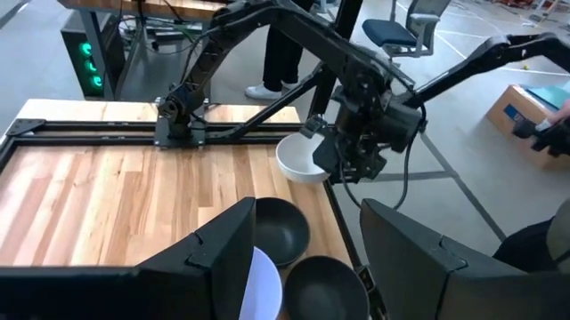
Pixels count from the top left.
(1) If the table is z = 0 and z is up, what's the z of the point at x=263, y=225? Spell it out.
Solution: three centimetres
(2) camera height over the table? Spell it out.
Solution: fifty-seven centimetres
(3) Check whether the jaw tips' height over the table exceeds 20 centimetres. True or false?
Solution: true
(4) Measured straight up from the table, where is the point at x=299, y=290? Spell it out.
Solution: four centimetres
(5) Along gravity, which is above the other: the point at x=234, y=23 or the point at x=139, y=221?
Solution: the point at x=234, y=23
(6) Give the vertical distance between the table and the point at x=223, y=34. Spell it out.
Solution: thirty-four centimetres
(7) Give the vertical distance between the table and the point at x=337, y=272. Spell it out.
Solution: seven centimetres
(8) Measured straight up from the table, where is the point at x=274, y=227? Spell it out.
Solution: three centimetres
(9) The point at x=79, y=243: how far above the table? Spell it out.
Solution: zero centimetres
